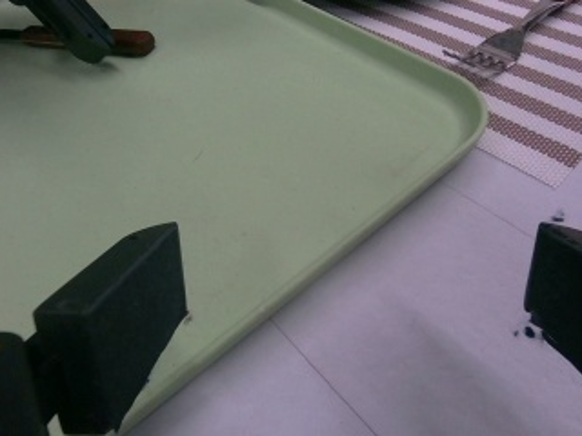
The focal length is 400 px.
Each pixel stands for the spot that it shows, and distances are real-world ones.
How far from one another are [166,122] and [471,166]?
15.4 cm

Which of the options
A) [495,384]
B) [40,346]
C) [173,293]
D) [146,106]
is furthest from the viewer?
[146,106]

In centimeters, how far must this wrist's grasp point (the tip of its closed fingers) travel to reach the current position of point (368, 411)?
5.4

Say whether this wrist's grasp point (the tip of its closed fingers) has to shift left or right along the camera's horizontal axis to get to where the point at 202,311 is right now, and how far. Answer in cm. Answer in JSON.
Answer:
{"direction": "left", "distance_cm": 4.8}

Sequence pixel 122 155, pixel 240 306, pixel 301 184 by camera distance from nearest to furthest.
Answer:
pixel 240 306 < pixel 301 184 < pixel 122 155

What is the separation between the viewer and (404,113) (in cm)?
19.4

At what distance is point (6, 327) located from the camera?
152 millimetres

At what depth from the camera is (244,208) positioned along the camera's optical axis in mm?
172

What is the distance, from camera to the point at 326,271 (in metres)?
0.149

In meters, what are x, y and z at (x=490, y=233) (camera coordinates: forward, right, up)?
(0.150, 0.078, -0.006)

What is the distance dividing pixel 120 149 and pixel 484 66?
199mm

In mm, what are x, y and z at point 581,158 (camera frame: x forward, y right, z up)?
(165, 128, 26)

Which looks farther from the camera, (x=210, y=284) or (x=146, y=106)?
(x=146, y=106)

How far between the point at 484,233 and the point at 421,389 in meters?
0.066

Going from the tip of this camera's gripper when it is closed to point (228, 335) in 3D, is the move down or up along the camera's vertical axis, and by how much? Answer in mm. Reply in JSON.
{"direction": "down", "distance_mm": 31}

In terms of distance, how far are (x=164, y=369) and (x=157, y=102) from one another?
0.491ft

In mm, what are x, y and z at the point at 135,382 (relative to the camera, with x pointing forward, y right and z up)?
(74, -28, -30)

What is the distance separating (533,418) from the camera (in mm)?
111

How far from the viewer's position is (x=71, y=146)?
0.210 metres

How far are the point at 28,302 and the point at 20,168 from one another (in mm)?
82

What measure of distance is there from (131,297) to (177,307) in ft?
0.066

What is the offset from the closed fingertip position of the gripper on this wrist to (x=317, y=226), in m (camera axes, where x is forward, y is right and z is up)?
(0.050, -0.006, 0.003)

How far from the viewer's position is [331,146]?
0.615 feet

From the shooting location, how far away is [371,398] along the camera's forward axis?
0.121 meters

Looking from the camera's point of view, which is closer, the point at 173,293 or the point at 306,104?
the point at 173,293

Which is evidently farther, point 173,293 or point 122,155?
point 122,155

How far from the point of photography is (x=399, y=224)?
0.158 meters
